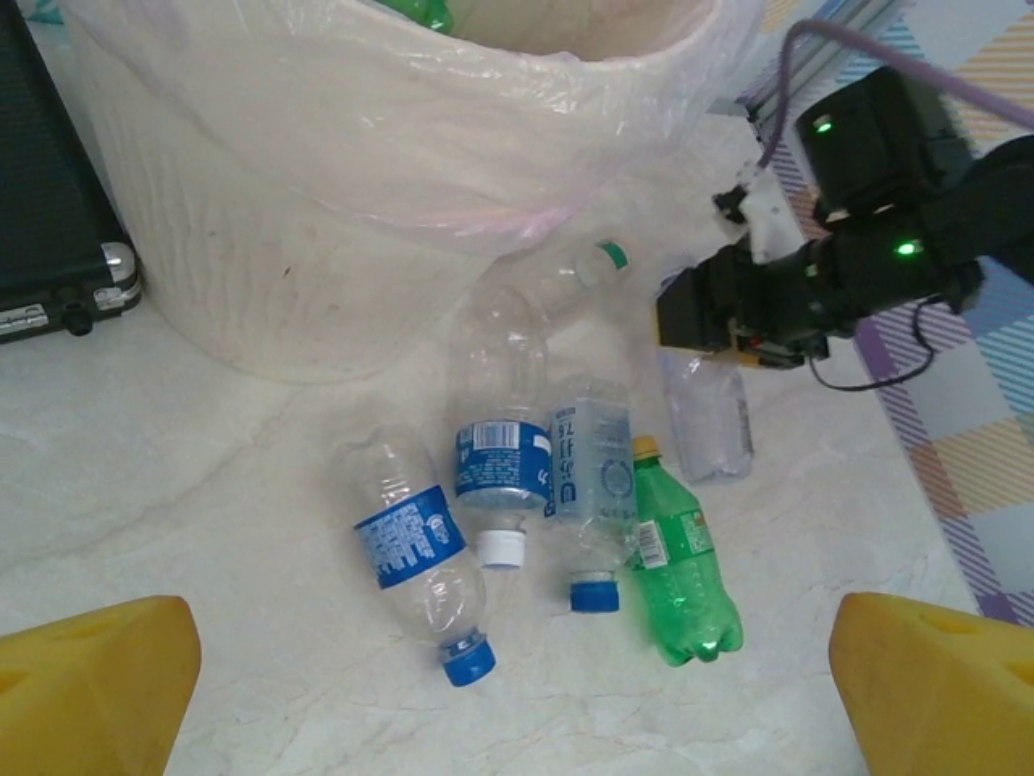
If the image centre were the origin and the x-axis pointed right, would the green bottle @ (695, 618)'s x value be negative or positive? positive
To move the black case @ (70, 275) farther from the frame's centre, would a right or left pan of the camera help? right
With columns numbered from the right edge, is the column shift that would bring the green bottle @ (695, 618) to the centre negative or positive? positive
